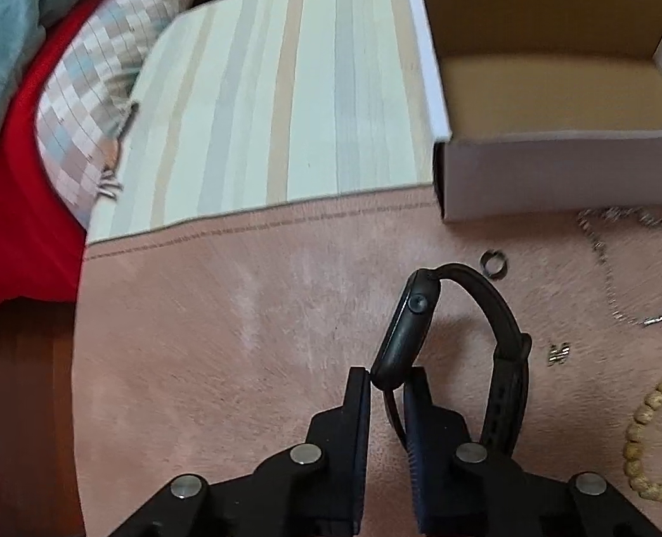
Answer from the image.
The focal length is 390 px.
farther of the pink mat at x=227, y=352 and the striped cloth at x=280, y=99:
the striped cloth
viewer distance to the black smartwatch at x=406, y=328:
0.110 m
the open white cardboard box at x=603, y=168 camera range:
0.125 m
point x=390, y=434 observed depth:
0.163 m
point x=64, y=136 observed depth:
0.297 m
